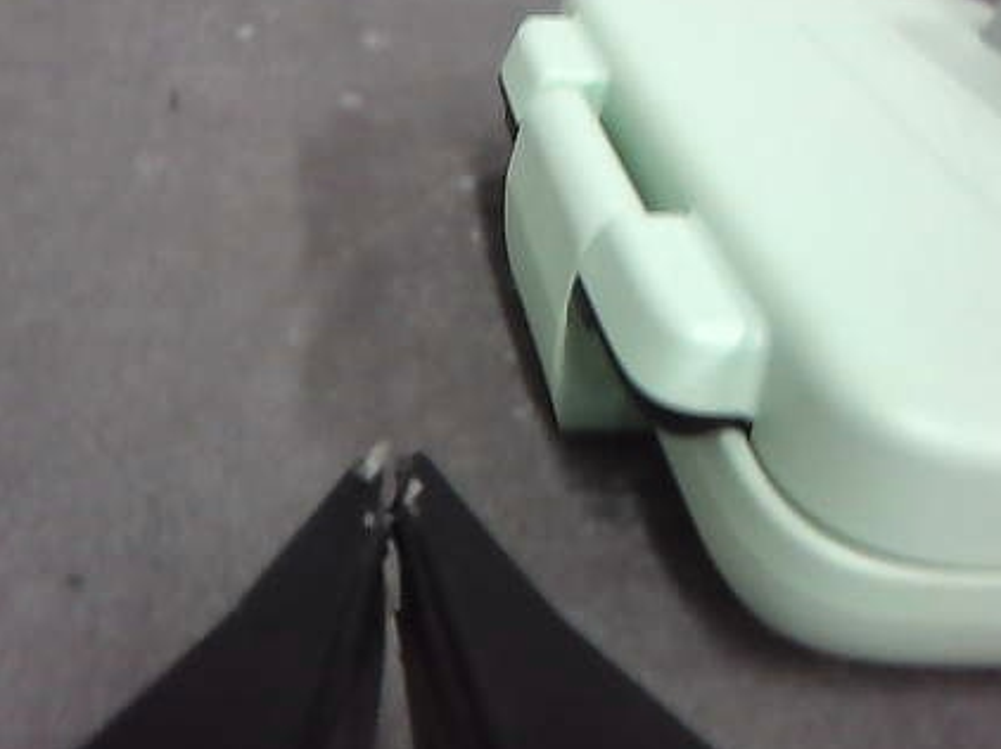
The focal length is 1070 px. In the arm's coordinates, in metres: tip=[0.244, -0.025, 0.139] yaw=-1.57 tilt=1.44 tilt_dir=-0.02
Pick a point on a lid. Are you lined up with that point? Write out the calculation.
Lid: pixel (909, 186)
Where the gripper would land if lowered vertically: below the picture
Error right in the picture ≈ 0.129 m
Error up in the picture ≈ 0.146 m
Picture right, in the arm's axes = (cos(yaw), sin(yaw)) = (cos(-1.57), sin(-1.57)) = (0.001, -1.000)
Picture up, in the arm's axes = (-sin(yaw), cos(yaw)) = (1.000, 0.001)
Move = error right × picture right + error up × picture up = 0.129 × (0.001, -1.000) + 0.146 × (1.000, 0.001) = (0.146, -0.129) m
New position = tip + move = (0.244, -0.025) + (0.146, -0.129) = (0.390, -0.154) m
Distance to move = √(0.146² + (-0.129)²) = 0.195 m
Lined up (within 0.02 m)? 0.195 ≥ 0.02, so no
